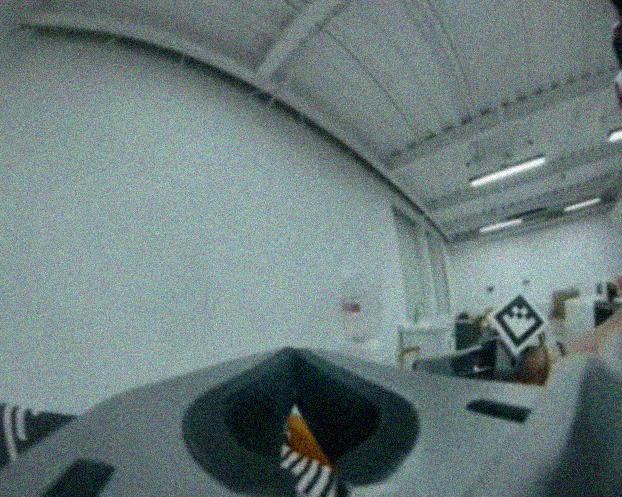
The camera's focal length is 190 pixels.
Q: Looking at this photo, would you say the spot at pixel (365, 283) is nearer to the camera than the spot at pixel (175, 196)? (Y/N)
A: N
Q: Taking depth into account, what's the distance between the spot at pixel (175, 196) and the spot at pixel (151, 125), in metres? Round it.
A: approx 0.4 metres
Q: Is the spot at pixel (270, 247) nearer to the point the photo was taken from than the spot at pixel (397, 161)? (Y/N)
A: Y
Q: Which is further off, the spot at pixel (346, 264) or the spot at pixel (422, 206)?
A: I'd go with the spot at pixel (422, 206).
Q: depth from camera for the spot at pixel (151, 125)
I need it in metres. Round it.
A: Somewhere near 0.7 metres.
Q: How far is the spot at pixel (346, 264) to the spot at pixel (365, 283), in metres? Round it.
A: ~0.3 metres
